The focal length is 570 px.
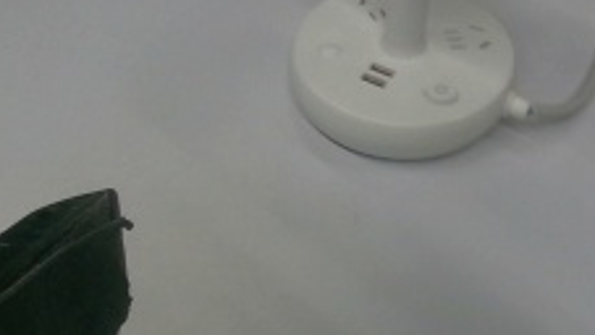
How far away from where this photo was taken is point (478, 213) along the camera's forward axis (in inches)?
10.33

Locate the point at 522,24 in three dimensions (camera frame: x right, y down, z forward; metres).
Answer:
(0.141, -0.089, 0.346)

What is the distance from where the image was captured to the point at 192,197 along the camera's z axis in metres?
0.278

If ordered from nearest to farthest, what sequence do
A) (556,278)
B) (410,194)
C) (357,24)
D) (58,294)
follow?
1. (58,294)
2. (556,278)
3. (410,194)
4. (357,24)

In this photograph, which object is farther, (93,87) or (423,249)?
(93,87)

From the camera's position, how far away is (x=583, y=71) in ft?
1.042

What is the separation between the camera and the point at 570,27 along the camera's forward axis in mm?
342

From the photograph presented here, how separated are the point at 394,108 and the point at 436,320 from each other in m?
0.099

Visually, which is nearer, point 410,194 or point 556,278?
point 556,278

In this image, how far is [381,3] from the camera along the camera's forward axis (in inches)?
12.45

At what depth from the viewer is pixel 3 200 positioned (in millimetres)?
284

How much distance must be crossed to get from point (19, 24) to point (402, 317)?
11.68 inches

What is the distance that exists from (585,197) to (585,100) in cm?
6.2

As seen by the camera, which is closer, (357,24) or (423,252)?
(423,252)

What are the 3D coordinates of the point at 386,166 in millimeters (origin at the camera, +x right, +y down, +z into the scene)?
(45, -1, 283)

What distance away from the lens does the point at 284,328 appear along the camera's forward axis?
23.4 centimetres

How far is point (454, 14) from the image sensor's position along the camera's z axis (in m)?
0.309

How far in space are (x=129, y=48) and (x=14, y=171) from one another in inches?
3.96

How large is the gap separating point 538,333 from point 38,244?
208 mm

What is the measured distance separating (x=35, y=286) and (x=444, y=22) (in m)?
0.277

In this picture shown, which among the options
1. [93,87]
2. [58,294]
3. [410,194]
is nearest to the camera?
[58,294]

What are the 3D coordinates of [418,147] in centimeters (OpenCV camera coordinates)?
(5.8, -0.9, 26.7)

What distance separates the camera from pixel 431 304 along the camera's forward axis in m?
0.236
